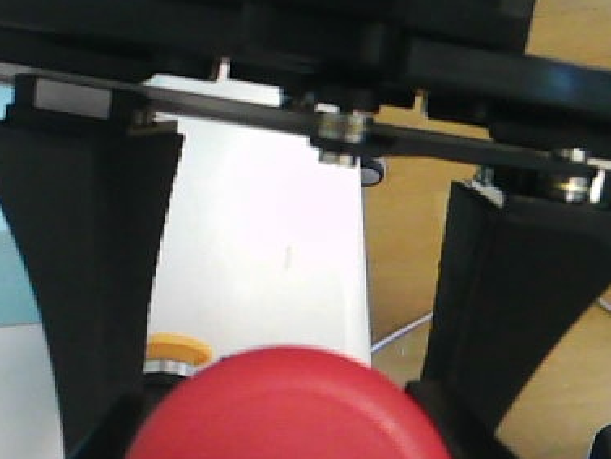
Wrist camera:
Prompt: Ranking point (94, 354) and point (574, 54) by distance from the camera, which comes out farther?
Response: Point (574, 54) is more distant.

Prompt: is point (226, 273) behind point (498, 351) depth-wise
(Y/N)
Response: Y

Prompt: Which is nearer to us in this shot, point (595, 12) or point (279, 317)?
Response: It's point (279, 317).

